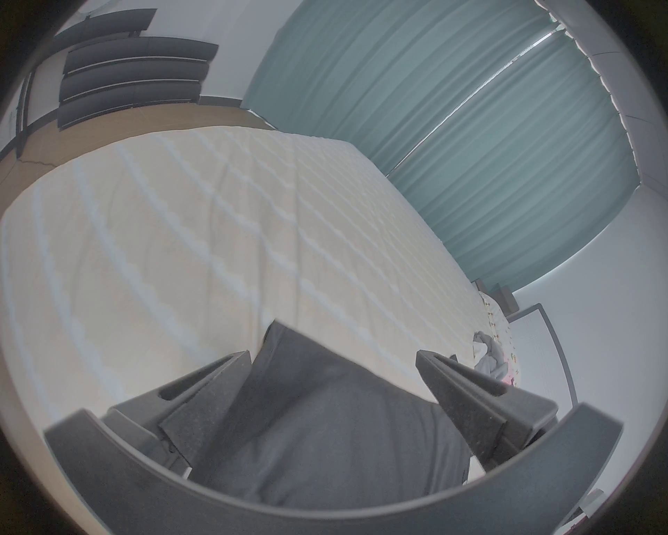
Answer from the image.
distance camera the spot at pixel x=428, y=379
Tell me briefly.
The depth is 7.5 centimetres.
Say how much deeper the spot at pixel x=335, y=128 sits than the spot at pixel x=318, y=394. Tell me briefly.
110.1 centimetres behind.
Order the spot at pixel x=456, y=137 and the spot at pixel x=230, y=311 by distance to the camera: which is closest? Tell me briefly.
Should be the spot at pixel x=230, y=311.
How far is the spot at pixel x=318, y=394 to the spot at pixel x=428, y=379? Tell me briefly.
They're about 14.3 centimetres apart.
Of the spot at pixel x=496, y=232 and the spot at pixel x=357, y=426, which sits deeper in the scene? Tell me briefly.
Farther: the spot at pixel x=496, y=232
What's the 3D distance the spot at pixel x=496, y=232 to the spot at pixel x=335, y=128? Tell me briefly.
Roughly 161.9 centimetres in a straight line.
